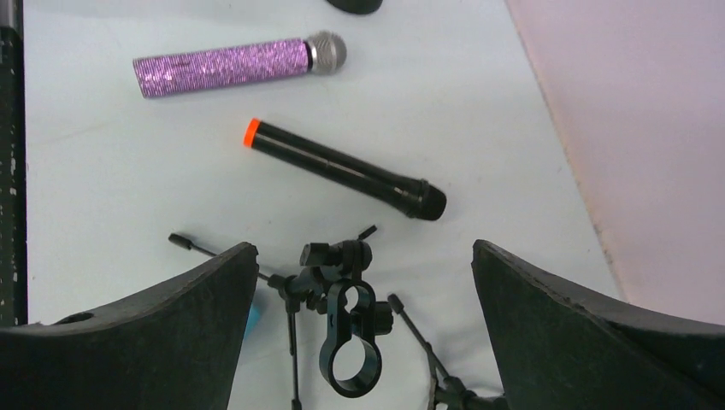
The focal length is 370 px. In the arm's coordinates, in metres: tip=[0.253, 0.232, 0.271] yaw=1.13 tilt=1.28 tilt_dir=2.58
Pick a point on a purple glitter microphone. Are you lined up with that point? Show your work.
Purple glitter microphone: pixel (222, 67)
Where the gripper would land if it went straight down: (328, 271)
Gap right in the image ≈ -0.080 m
Gap up in the image ≈ 0.244 m
Image right, in the arm's axes = (cos(yaw), sin(yaw)) = (cos(1.13), sin(1.13)) = (0.427, 0.904)
Image up, in the arm's axes = (-sin(yaw), cos(yaw)) = (-0.904, 0.427)
Move = gap right × image right + gap up × image up = -0.080 × (0.427, 0.904) + 0.244 × (-0.904, 0.427) = (-0.255, 0.032) m
New position = tip + move = (0.253, 0.232) + (-0.255, 0.032) = (-0.002, 0.264) m
Length of the move = √((-0.255)² + 0.032²) = 0.257 m
Lined up (within 0.02 m)? 0.257 ≥ 0.02, so no
